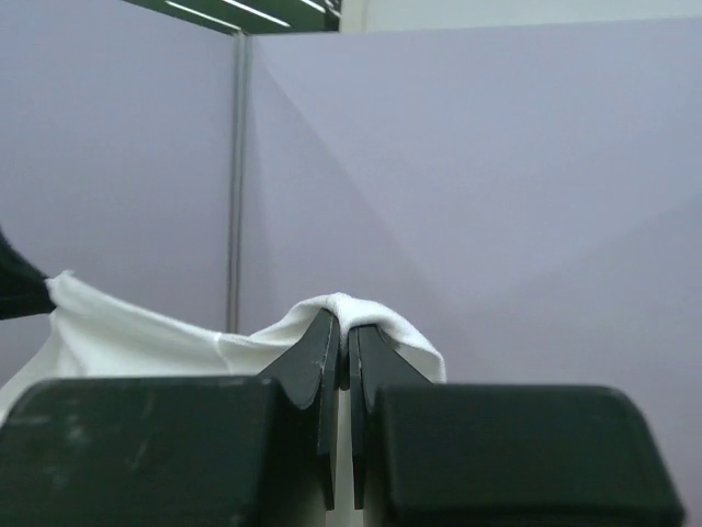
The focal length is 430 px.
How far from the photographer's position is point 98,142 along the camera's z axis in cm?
85.9

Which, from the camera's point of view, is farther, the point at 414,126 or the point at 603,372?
the point at 414,126

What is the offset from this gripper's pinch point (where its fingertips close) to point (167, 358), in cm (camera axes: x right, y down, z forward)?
(-13.3, 5.2, 16.3)

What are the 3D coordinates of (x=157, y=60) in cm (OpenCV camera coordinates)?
(-42.0, -43.5, 91.6)

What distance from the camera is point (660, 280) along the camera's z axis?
679mm

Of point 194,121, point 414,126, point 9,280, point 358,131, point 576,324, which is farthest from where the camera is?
point 194,121

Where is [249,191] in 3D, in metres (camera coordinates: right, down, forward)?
(-0.277, -0.192, 1.153)

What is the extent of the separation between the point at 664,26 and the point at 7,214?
3.717ft

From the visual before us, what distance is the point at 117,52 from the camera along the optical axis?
2.792ft

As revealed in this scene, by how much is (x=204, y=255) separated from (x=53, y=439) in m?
1.17

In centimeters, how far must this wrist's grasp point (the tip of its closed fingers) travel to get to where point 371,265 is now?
82.6

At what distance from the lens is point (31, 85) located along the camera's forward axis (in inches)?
29.58

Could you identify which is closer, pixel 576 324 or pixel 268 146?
pixel 576 324

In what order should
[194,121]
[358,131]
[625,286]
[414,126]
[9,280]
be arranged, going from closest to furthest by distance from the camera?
1. [9,280]
2. [625,286]
3. [414,126]
4. [358,131]
5. [194,121]

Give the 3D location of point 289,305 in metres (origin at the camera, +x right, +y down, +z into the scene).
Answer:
(-0.168, 0.112, 1.134)

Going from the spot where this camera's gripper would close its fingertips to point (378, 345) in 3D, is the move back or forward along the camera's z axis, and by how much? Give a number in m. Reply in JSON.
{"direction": "back", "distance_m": 0.046}

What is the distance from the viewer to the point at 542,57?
2.406 ft

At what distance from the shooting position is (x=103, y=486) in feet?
0.10

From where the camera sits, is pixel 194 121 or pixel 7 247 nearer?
pixel 7 247

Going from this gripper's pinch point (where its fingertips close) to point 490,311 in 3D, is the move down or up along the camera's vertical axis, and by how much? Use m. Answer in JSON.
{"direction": "down", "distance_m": 0.076}

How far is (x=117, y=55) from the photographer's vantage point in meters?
0.85

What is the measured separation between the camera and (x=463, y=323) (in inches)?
34.26

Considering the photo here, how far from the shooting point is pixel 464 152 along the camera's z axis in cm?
82.5

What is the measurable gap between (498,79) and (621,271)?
39.8cm

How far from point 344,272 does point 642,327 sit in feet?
1.95

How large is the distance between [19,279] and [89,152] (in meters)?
0.53

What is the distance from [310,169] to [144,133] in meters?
0.37
